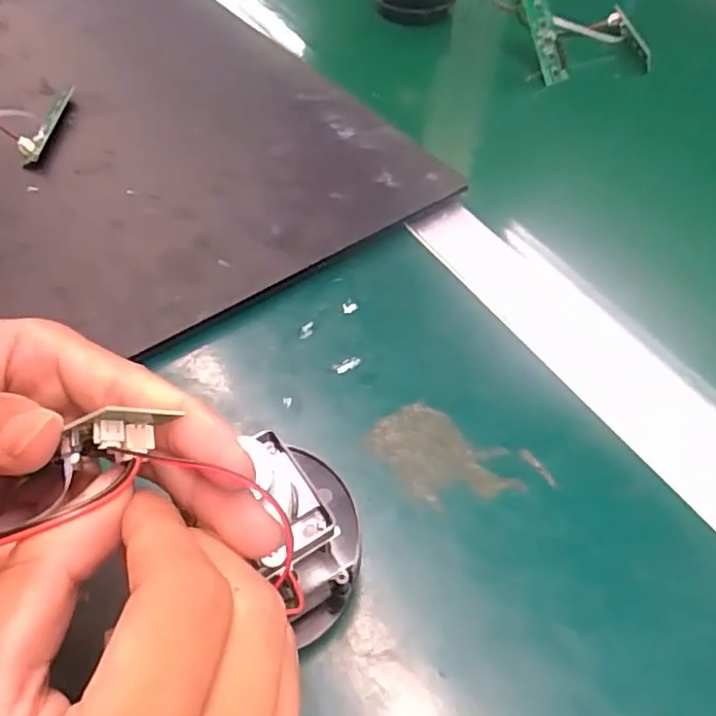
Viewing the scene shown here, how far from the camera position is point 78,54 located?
0.460 m

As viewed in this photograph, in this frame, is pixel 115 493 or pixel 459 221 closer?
pixel 115 493

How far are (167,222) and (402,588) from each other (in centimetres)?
24.1

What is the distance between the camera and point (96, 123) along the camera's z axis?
16.24 inches

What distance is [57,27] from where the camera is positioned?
19.11 inches

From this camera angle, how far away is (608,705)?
22.4cm

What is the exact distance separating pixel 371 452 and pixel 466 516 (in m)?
0.050

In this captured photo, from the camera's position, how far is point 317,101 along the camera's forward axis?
429 millimetres

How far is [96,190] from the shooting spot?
373mm

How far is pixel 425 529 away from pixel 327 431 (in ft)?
0.209

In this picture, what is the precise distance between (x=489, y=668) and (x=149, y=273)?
10.01 inches

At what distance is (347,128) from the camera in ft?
1.355

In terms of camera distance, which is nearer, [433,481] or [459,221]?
[433,481]

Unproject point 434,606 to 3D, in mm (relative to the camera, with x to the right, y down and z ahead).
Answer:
(30, 97, 240)

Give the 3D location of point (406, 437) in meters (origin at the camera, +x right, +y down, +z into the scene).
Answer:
(0.022, 0.037, 0.286)

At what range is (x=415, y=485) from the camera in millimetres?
271

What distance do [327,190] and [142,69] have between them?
0.613 feet

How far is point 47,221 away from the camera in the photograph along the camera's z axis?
357mm

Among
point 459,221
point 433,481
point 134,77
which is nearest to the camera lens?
point 433,481

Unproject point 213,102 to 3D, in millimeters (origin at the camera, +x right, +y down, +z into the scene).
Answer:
(-101, -178, 424)

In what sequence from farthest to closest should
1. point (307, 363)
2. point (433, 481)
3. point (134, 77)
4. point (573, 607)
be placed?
point (134, 77)
point (307, 363)
point (433, 481)
point (573, 607)

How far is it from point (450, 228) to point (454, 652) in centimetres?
24.7
